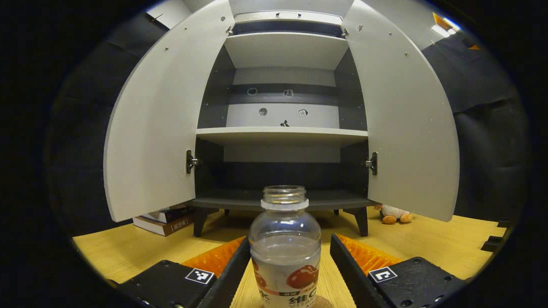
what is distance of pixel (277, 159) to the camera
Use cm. 64
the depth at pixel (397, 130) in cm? 24
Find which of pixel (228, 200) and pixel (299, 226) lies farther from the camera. pixel (228, 200)
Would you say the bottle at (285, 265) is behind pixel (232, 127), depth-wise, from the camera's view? No
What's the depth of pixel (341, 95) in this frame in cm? 58
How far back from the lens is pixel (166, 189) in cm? 25
